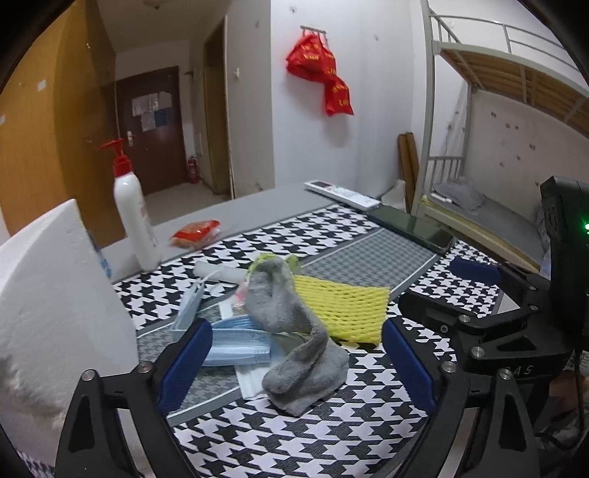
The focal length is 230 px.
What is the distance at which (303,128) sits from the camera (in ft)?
4.20

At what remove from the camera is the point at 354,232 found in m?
0.38

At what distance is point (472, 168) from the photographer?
150.1cm

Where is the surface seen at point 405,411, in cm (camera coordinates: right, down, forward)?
(9.0, 12.9, 13.9)

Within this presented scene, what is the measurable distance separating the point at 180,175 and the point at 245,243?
3647 mm

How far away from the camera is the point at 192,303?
21.0cm

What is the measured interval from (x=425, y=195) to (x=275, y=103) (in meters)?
1.11

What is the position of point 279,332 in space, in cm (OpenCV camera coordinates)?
(-1.3, 5.9, 17.0)

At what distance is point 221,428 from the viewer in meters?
0.13

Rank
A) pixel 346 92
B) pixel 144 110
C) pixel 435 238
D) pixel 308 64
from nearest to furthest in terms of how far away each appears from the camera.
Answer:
pixel 435 238 < pixel 308 64 < pixel 346 92 < pixel 144 110

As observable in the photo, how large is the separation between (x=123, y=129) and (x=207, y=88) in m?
1.63

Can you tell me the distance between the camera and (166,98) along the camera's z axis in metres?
2.42

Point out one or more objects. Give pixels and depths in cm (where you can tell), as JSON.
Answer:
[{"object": "houndstooth table cover", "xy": [295, 438], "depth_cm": 13.0}, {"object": "limp sock", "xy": [283, 306], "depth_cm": 15.8}, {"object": "white foam box", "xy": [55, 302]}]

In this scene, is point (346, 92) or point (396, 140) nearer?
point (346, 92)

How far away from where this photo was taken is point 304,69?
98.9cm

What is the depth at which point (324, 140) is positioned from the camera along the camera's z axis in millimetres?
1415

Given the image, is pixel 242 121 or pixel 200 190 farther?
pixel 200 190

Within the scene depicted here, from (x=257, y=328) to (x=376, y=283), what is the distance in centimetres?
16.2
